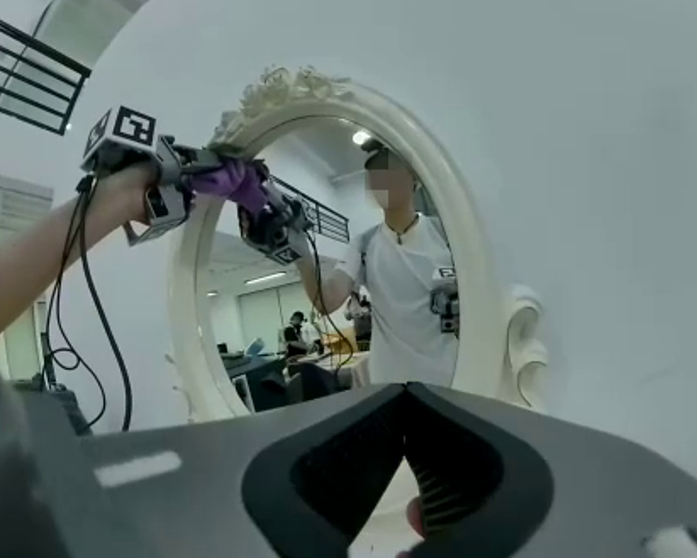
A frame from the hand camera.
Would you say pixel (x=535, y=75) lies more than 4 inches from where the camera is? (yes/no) Yes
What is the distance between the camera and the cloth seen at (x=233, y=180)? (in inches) Judging by eye, the cloth seen at (x=233, y=180) is 16.1 inches from the camera.
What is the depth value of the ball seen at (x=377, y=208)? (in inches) I'd need a view that shows the ball, and this one doesn't.
